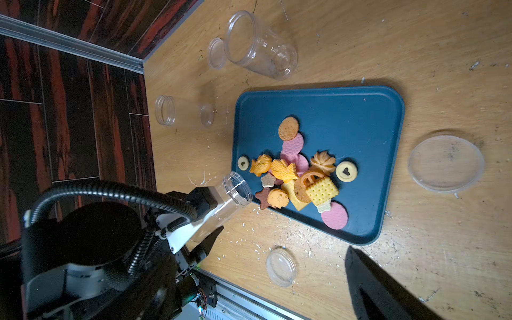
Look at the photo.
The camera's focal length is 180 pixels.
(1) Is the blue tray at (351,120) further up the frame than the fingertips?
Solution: Yes.
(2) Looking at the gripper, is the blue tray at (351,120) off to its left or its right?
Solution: Right!
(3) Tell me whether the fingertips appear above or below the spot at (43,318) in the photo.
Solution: Above.
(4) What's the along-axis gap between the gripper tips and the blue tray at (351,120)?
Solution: 0.208 metres.
